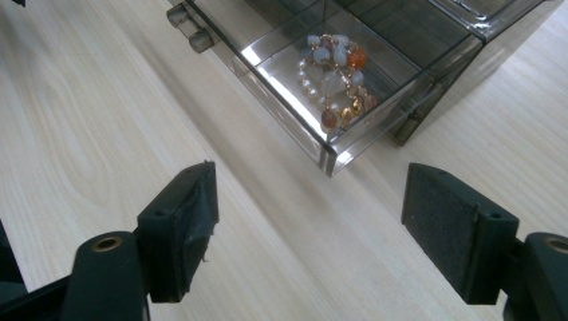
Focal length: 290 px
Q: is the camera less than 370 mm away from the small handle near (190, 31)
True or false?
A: true
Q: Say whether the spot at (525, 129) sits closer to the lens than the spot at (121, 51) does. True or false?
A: true
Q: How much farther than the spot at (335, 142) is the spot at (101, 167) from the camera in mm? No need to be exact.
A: 97 mm
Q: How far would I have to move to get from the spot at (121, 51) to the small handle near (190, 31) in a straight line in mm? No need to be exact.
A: 139 mm
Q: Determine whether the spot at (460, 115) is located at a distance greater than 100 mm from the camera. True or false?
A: true
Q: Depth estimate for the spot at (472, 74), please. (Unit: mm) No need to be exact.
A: 171 mm
